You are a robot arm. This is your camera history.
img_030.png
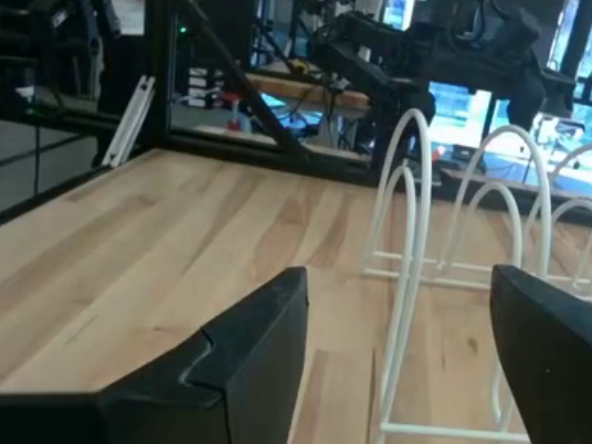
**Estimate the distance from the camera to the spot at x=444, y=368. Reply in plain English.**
The camera is separated from the spot at x=444, y=368 by 36 cm.

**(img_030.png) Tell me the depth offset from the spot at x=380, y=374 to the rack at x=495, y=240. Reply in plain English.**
From the camera, the rack at x=495, y=240 is more distant than the spot at x=380, y=374 by 26 cm.

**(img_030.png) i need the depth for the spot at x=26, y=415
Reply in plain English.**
Looking through the camera, the spot at x=26, y=415 is about 4 cm away.

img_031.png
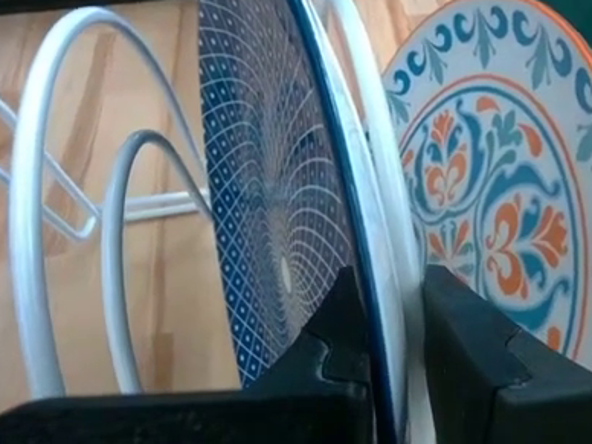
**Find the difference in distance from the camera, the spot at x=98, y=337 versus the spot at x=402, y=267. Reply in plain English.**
Relative to the camera, the spot at x=98, y=337 is deeper than the spot at x=402, y=267 by 21 cm.

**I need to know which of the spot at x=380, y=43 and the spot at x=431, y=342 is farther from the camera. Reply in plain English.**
Checking the spot at x=380, y=43 against the spot at x=431, y=342, the farther from the camera turns out to be the spot at x=380, y=43.

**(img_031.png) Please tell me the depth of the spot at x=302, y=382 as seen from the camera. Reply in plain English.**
In camera coordinates, the spot at x=302, y=382 has a depth of 6 cm.

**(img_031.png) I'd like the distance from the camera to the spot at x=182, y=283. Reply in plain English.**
As far as I can tell, the spot at x=182, y=283 is 32 cm from the camera.

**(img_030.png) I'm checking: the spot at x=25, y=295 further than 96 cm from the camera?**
no

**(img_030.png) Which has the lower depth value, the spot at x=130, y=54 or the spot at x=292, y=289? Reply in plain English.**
Between the spot at x=130, y=54 and the spot at x=292, y=289, the one closer to the camera is the spot at x=292, y=289.

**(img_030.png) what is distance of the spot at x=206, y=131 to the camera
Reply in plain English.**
The estimated depth of the spot at x=206, y=131 from the camera is 82 cm.

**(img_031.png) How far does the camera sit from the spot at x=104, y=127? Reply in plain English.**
Relative to the camera, the spot at x=104, y=127 sits at a depth of 41 cm.

